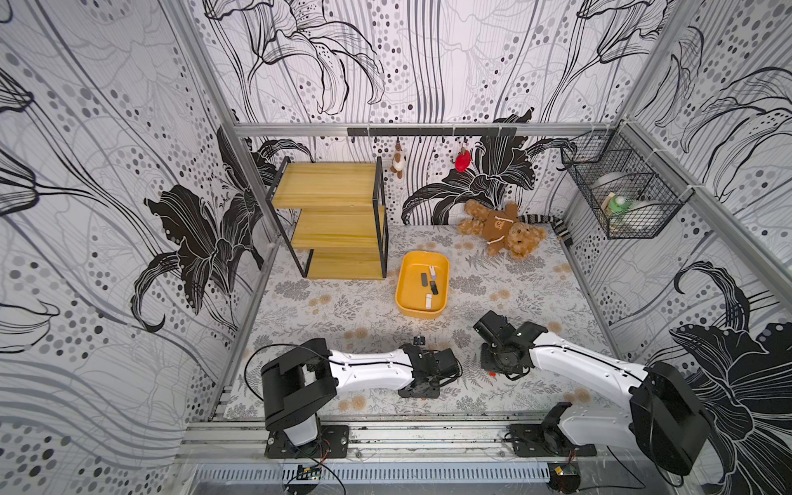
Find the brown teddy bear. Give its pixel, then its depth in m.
(501, 229), 1.117 m
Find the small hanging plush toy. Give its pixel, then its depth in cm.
(398, 161), 95.7 cm
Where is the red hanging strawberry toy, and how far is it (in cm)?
(462, 161), 96.1 cm
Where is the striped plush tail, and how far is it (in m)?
(560, 227), 1.231 m
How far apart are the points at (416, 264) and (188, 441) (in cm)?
81.4
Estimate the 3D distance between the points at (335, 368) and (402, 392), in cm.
18.1
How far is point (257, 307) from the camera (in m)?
1.02
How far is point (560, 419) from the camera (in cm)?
64.7
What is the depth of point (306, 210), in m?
1.07
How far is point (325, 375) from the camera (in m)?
0.44
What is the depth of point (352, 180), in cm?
87.4
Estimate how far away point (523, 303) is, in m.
1.01
